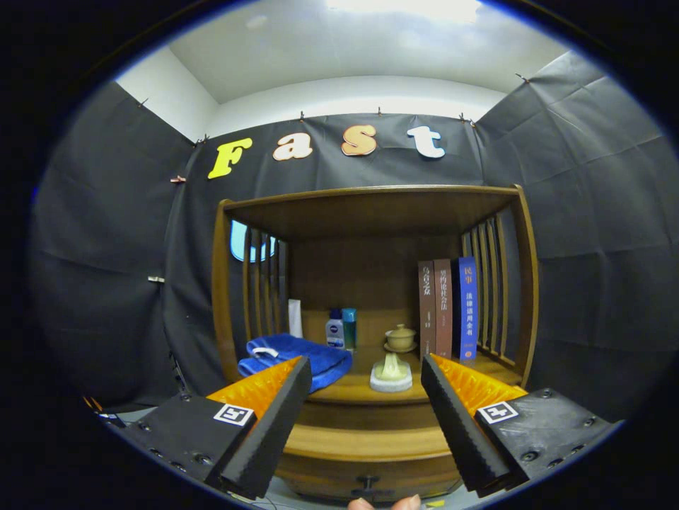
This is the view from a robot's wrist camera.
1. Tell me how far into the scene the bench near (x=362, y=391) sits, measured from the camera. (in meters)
0.331 meters.
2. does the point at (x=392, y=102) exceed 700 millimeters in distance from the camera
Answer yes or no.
Yes.
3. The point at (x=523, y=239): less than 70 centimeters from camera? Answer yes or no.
Yes.
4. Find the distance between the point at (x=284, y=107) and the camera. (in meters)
1.335 meters.
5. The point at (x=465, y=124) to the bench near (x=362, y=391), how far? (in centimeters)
164.4 centimeters.
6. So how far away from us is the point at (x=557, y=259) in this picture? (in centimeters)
57.8 centimeters.
